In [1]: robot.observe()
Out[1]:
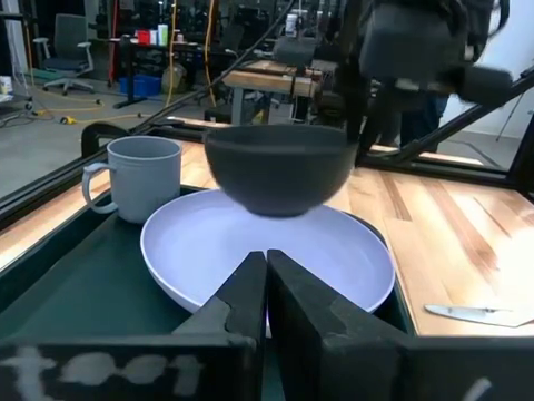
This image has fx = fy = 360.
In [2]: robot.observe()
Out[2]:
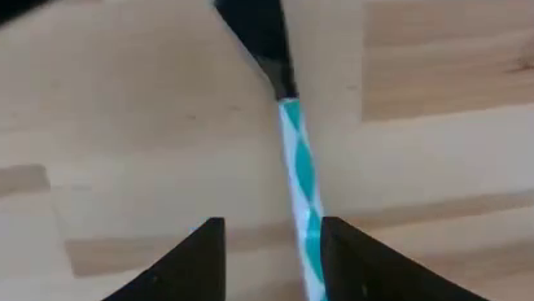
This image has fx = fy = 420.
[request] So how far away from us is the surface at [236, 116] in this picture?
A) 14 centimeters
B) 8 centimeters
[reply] A
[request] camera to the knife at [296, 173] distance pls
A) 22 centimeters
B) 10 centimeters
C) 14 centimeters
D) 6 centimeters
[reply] C
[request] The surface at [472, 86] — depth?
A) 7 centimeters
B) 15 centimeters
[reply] B
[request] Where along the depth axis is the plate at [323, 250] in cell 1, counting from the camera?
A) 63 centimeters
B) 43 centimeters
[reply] B
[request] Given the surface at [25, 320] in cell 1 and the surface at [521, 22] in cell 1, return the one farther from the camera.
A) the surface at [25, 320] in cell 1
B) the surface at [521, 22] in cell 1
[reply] B
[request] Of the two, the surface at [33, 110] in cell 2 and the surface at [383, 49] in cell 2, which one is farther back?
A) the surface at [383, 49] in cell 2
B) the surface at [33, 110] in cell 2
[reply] A
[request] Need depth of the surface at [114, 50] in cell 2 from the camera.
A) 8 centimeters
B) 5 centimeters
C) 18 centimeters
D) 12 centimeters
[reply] D
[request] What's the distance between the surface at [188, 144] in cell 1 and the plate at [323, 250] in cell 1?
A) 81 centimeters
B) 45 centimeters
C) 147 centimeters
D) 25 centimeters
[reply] B
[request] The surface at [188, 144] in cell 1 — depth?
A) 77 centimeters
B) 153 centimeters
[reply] A
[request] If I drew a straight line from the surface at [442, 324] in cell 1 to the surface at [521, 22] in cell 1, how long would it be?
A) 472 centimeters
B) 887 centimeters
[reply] A
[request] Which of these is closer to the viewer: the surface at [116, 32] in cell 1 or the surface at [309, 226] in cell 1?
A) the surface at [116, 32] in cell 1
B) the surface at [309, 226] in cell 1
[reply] B
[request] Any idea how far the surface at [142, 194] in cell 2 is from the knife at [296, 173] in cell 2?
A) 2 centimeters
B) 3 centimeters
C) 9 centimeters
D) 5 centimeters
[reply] D
